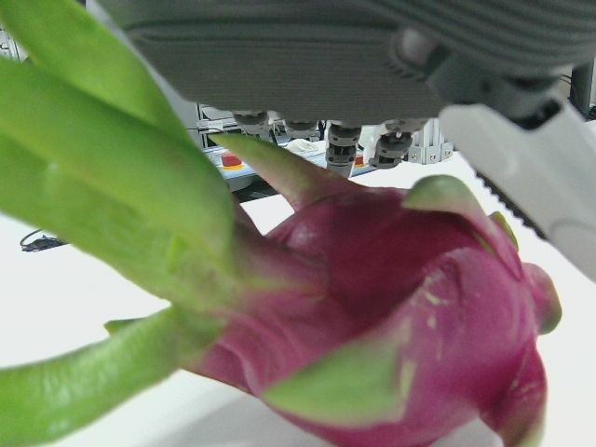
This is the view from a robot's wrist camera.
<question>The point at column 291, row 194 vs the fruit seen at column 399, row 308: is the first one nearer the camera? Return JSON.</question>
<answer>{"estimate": false}</answer>
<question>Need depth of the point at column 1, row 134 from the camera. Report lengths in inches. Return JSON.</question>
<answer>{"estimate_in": 3.6}</answer>
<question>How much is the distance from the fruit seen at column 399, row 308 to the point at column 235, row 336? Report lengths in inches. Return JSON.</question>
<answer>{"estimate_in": 1.8}</answer>
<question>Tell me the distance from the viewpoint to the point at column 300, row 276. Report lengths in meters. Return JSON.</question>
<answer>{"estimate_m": 0.115}</answer>
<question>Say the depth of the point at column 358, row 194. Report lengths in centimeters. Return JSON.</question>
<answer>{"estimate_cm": 13.0}</answer>
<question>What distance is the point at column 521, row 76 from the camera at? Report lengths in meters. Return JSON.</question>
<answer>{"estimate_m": 0.069}</answer>
